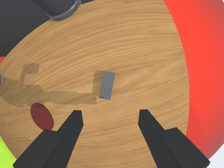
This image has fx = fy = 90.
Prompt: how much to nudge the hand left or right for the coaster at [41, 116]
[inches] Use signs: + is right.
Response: -7.7

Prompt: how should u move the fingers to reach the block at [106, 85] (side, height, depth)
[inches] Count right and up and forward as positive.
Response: (-0.3, 1.3, 2.5)

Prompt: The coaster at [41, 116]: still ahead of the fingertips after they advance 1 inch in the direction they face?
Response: Yep

